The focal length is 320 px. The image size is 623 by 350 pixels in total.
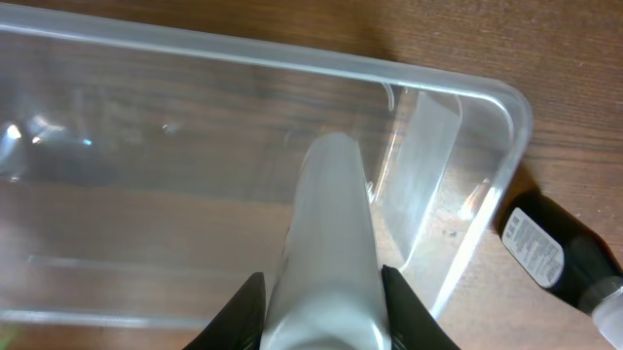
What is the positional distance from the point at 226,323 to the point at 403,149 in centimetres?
18.6

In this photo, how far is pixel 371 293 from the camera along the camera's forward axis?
0.251 ft

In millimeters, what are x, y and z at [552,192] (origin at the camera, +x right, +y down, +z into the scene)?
(193, 14, 247)

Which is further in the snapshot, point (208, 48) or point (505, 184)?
point (505, 184)

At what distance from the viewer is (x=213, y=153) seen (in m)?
0.218

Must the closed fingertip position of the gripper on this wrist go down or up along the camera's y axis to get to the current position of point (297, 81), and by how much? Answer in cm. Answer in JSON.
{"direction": "up", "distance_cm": 9.3}

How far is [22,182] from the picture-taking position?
221 mm

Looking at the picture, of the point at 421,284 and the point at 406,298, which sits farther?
the point at 421,284

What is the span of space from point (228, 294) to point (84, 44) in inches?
8.62

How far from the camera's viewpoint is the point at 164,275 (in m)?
0.271

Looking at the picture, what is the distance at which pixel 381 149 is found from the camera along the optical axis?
0.223 metres

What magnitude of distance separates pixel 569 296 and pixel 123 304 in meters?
0.347

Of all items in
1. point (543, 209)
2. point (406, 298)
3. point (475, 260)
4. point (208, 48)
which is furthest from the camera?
point (475, 260)

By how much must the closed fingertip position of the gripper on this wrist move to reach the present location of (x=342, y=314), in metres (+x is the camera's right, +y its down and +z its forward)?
(0.008, -0.003, -0.025)

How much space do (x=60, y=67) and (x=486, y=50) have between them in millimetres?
258

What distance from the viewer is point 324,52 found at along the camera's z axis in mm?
190

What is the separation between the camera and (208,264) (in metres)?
0.267

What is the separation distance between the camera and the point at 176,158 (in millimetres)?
218

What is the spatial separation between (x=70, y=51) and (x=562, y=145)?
331 millimetres

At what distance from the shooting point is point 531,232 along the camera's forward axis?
22.4 cm

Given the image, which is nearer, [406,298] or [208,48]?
[406,298]

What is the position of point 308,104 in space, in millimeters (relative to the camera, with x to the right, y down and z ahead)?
(0, -45, 205)

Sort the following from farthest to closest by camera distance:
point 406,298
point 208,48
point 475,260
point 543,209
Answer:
point 475,260
point 543,209
point 208,48
point 406,298

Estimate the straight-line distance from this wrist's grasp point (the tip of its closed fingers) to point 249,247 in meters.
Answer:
0.174

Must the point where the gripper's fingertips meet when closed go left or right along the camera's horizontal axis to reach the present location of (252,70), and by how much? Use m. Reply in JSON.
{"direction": "left", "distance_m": 0.034}

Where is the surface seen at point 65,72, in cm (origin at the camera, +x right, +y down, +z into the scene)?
(-14.6, -6.1, 18.8)

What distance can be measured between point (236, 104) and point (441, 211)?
17.7 cm
